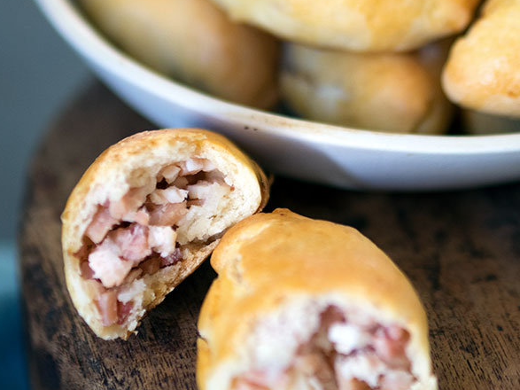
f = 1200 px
Teleop here, how wide is the diced bacon piece at column 109, row 264 so I can set the jaws? Give it in m. Roughly is fine.

0.01

Give the depth of the diced bacon piece at column 109, row 264 relative to the camera. Give it in m. Roughly is fine.

0.28

